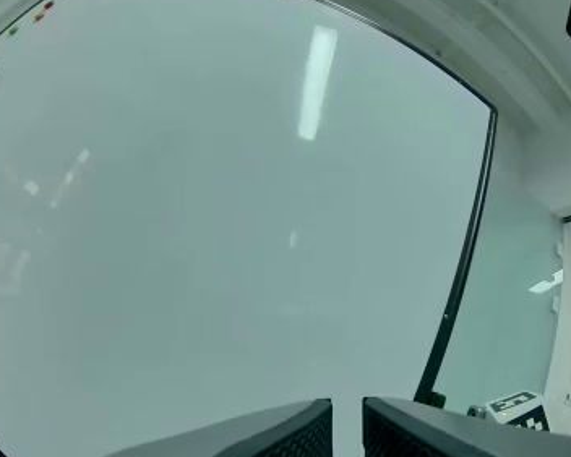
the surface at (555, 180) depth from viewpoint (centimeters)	102.9
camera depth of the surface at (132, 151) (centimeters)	29.0
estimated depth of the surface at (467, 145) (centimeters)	35.0
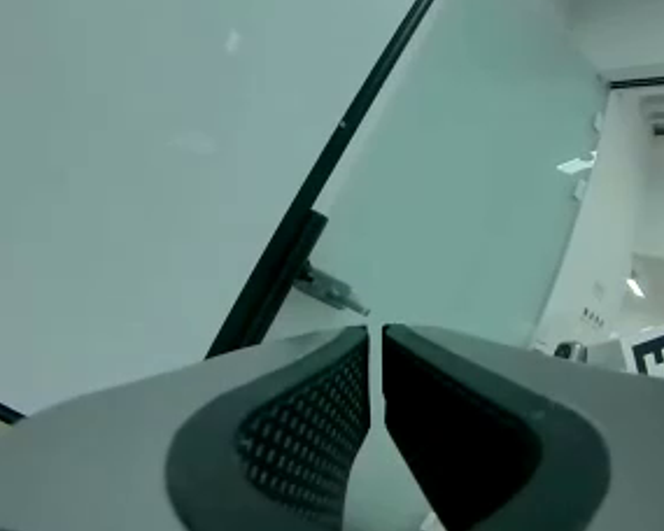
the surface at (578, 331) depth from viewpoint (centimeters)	207.8
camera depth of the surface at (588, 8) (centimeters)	126.6
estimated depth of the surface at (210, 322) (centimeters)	33.7
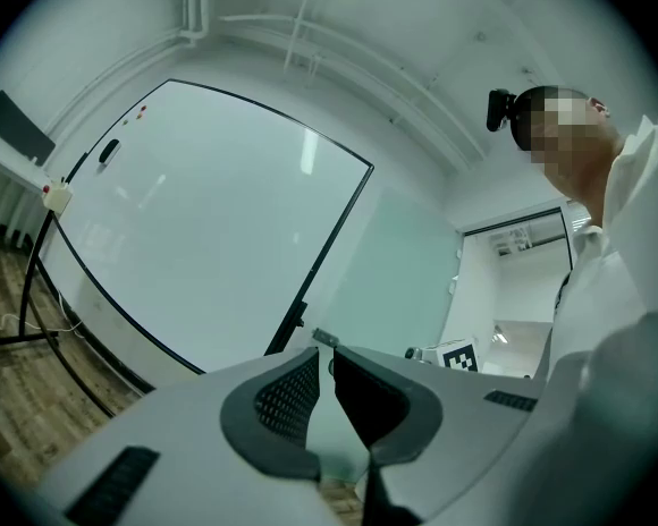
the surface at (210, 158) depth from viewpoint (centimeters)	45.7
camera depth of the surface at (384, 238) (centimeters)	126.8
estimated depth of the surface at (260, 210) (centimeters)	49.0
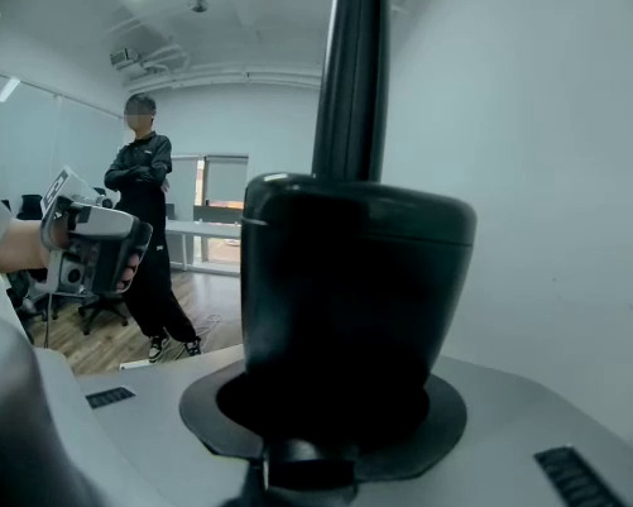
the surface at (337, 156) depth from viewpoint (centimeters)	7.2
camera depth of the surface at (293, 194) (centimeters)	6.8
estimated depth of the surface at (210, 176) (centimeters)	252.0
